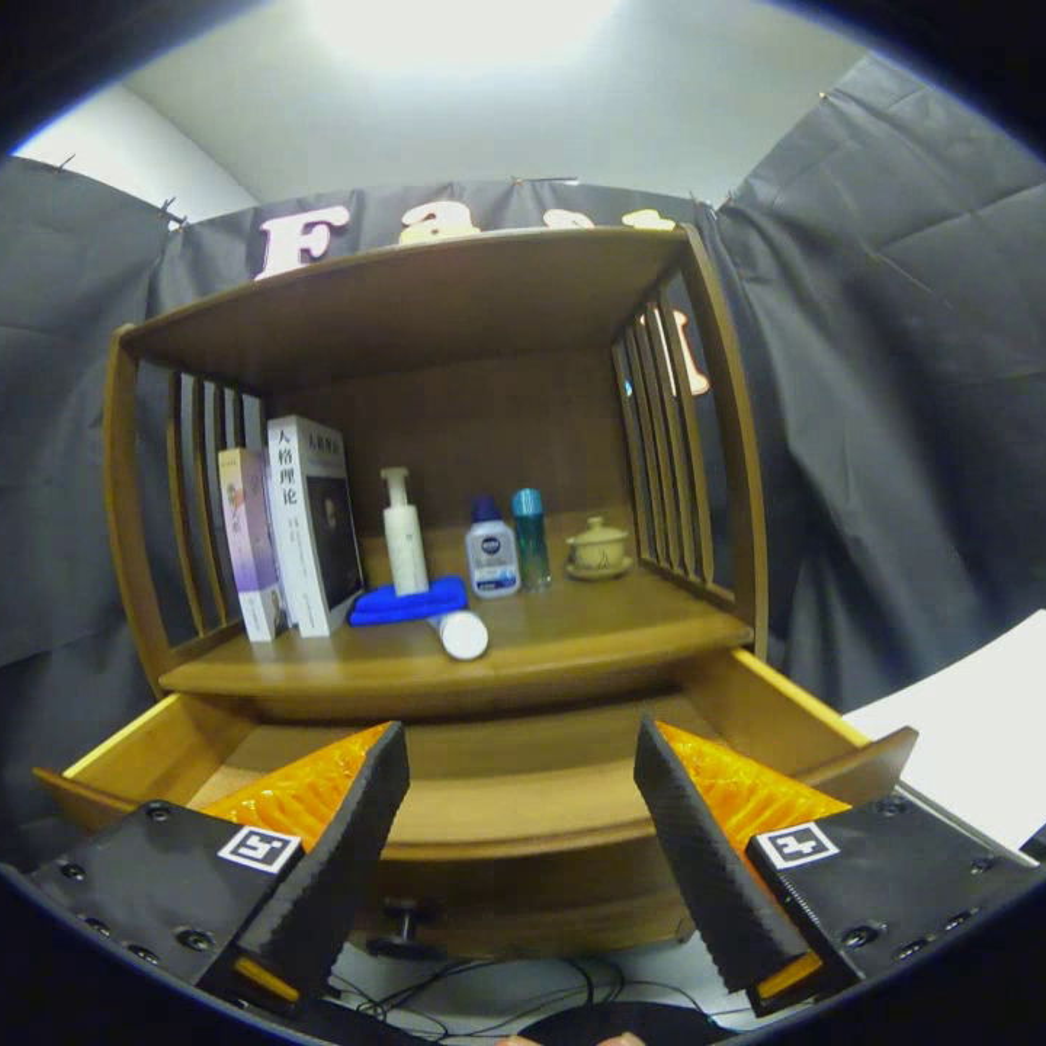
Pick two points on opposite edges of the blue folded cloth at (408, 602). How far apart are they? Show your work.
True size ≈ 13.4 cm
Edge pixels: (350, 611), (467, 593)
Size in pixels = √((467 - 350)² + (611 - 593)²) = 118 px
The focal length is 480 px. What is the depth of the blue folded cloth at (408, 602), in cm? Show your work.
Distance from the camera = focal length · true size / size in pixels = 480 · 13.4 / 118 = 54.5 cm
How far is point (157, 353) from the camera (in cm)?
36.0
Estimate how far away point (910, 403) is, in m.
0.74
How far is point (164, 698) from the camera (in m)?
0.32
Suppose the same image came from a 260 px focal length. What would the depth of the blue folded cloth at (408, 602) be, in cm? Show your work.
Distance from the camera = focal length · true size / size in pixels = 260 · 13.4 / 118 = 29.5 cm
